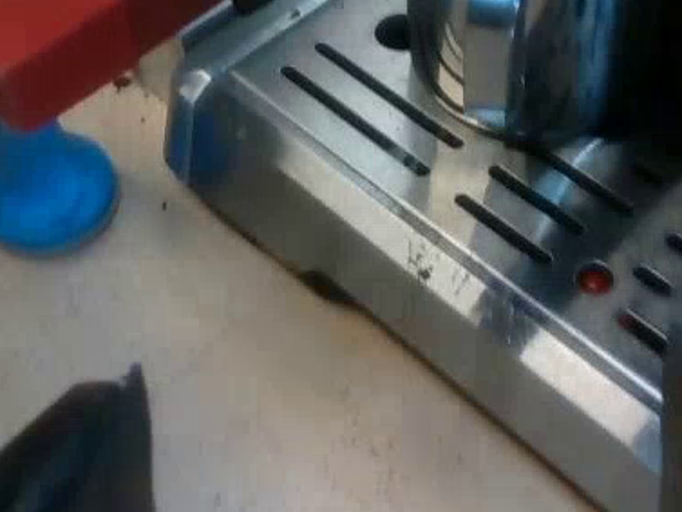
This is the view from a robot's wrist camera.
distance from camera to the spot at <641, 234> - 327mm
the mug at pixel <527, 4> z distance from camera - 311mm
lens-to-spot at <503, 455> distance - 346mm
